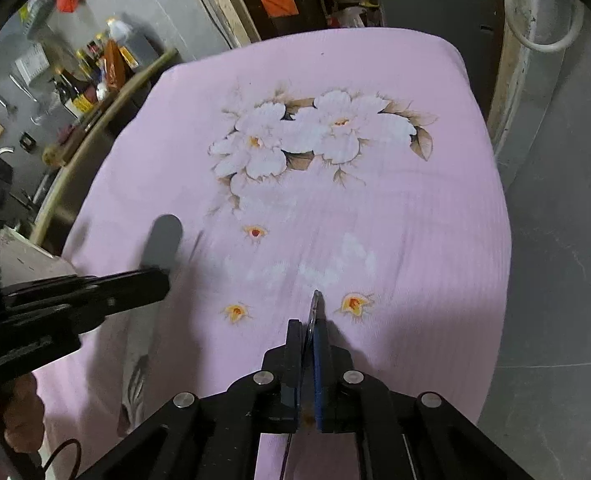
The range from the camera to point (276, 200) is 16.4 cm.
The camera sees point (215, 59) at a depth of 32.5 cm.
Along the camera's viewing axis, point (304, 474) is 8.6 cm out.
